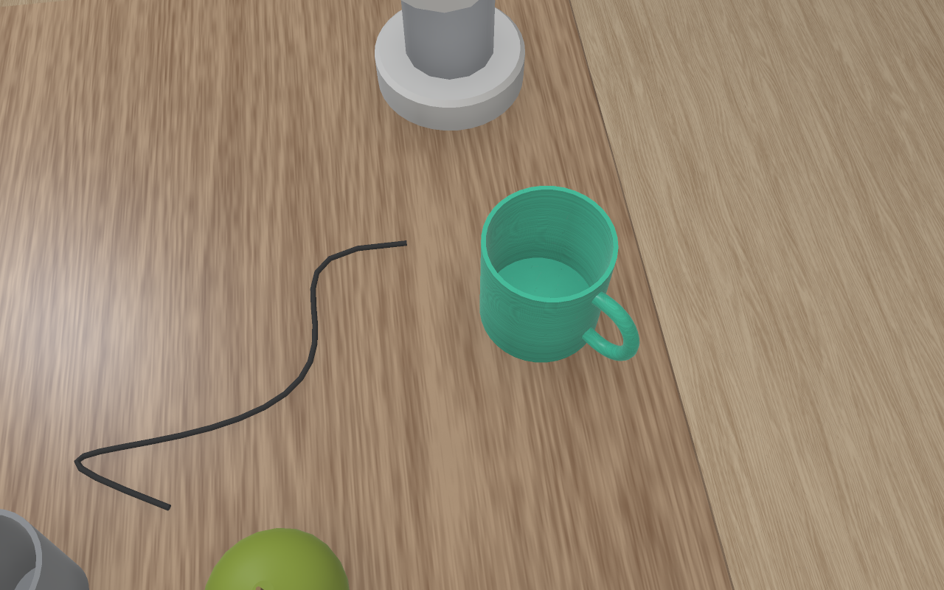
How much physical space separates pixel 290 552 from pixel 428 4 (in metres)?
0.361

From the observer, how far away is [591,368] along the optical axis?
0.561 m

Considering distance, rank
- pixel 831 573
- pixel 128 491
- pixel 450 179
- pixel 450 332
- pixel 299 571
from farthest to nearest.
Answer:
pixel 831 573 → pixel 450 179 → pixel 450 332 → pixel 128 491 → pixel 299 571

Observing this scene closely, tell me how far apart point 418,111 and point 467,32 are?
0.074 metres

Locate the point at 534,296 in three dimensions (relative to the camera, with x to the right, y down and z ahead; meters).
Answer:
(0.037, 0.001, 0.486)

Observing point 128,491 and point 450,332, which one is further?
point 450,332

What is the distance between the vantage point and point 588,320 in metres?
0.528

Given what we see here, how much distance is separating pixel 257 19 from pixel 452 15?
223 millimetres

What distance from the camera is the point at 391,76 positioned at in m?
0.639

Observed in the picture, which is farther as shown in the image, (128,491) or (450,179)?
(450,179)

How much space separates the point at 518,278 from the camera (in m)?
0.589

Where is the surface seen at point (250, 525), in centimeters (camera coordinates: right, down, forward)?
(-13.8, 14.3, 51.0)

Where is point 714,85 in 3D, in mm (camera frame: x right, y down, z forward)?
(509, -441, 1728)

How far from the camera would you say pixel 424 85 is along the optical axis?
635 mm

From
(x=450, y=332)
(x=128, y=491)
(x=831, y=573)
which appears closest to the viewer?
(x=128, y=491)

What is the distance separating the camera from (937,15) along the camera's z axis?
1826mm

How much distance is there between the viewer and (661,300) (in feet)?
4.873

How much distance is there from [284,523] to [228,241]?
0.216m

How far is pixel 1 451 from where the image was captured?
1.747ft

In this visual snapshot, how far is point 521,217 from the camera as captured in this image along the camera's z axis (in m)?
0.546

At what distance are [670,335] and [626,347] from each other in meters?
0.979

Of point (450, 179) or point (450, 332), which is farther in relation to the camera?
point (450, 179)

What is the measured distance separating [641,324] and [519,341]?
9.5 cm
